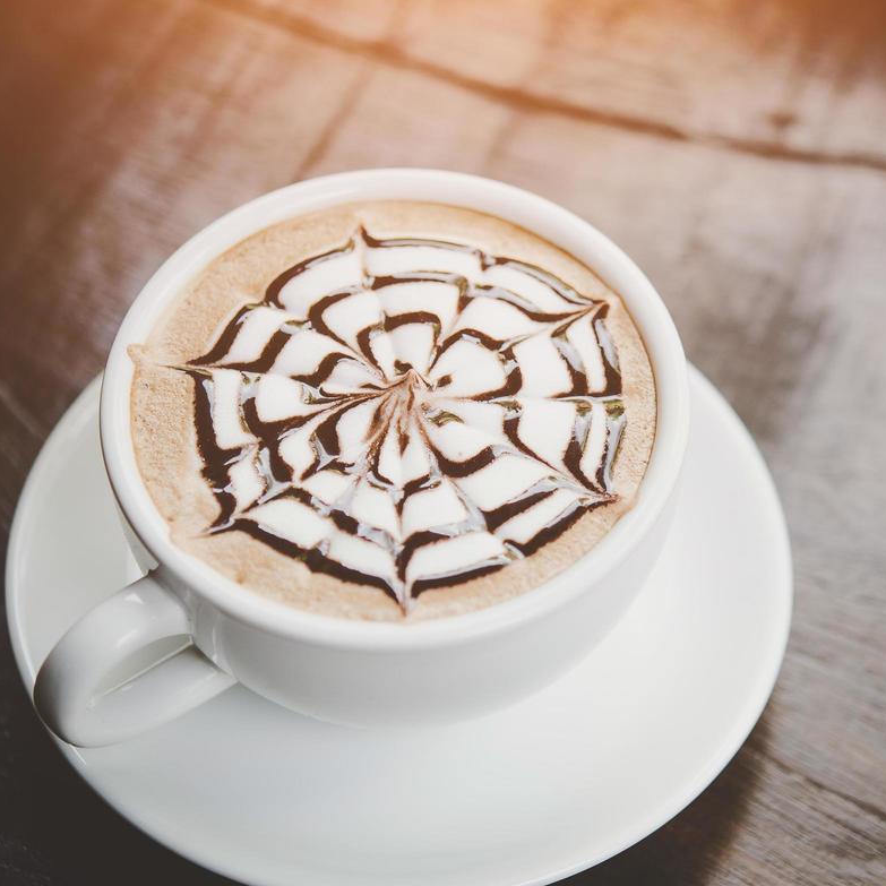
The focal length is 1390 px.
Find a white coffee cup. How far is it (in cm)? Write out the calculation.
Pixel: (334, 647)
Opposite edges: (50, 728), (673, 328)
Span in the image = √((673 − 50)² + (728 − 328)²) = 740 px
Actual span ≈ 12.6 cm
Depth = focal length × actual span / span in the image = 1390 × 12.6 / 740 = 23.7 cm
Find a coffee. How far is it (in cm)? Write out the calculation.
Pixel: (390, 412)
Opposite edges: (136, 421), (655, 402)
Span in the image = √((655 − 136)² + (421 − 402)²) = 519 px
Actual span ≈ 9.3 cm
Depth = focal length × actual span / span in the image = 1390 × 9.3 / 519 = 24.9 cm
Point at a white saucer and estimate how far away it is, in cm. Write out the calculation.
Pixel: (458, 772)
Opposite edges: (60, 746), (771, 686)
Span in the image = √((771 − 60)² + (746 − 686)²) = 714 px
Actual span ≈ 13.4 cm
Depth = focal length × actual span / span in the image = 1390 × 13.4 / 714 = 26.1 cm
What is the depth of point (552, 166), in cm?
36.4
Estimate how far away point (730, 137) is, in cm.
37.7
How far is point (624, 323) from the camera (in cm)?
26.5
